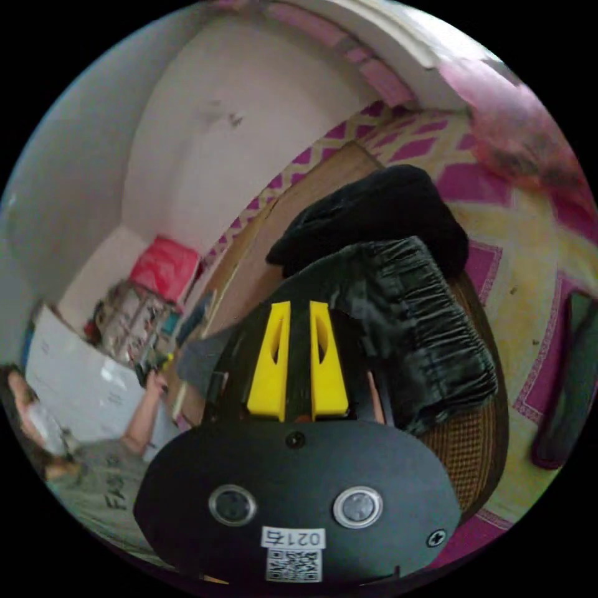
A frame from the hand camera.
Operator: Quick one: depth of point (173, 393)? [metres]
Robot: 0.75 m.
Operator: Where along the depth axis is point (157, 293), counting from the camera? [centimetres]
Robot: 223 cm from the camera.
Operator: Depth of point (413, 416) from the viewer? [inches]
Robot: I'd say 5 in.
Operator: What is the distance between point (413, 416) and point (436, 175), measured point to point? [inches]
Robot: roughly 21 in
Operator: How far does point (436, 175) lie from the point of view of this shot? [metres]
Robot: 0.30 m.
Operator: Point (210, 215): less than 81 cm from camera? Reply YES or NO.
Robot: NO.
